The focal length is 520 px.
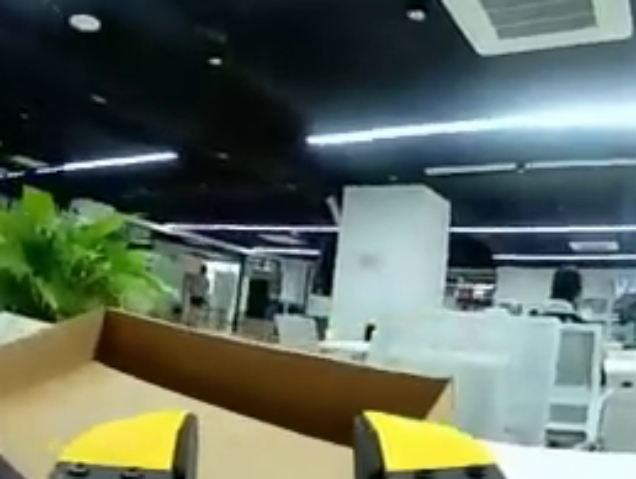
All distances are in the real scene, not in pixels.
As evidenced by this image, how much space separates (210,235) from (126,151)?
1280mm

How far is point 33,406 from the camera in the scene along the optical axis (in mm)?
321

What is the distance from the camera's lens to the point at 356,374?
0.28 meters

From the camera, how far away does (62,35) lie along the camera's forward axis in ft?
10.41

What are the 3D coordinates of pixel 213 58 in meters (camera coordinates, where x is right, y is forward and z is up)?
(-0.714, 3.383, 1.253)

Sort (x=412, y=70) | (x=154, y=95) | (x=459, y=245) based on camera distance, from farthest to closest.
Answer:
(x=459, y=245), (x=154, y=95), (x=412, y=70)

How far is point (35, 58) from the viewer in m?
3.46

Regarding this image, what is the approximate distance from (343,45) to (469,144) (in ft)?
6.21

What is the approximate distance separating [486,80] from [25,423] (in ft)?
11.36

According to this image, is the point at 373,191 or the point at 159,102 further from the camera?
the point at 373,191

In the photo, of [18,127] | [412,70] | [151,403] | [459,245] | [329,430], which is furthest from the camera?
[459,245]

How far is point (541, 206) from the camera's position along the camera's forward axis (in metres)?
5.55

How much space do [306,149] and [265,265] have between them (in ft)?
4.29

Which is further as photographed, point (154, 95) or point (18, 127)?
point (18, 127)

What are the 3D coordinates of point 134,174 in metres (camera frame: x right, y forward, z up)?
(-1.957, 5.270, 0.682)

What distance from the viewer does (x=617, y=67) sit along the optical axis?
9.191 ft

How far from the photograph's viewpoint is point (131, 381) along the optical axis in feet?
1.21

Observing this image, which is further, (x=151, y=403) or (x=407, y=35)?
(x=407, y=35)

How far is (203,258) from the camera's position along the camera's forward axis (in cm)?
528.7

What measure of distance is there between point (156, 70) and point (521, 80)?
2.64 m

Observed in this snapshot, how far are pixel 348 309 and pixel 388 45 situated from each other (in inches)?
117.97

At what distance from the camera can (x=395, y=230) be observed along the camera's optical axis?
565.0 cm

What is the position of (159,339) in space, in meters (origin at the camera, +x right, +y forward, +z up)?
(-0.117, 0.372, -0.077)
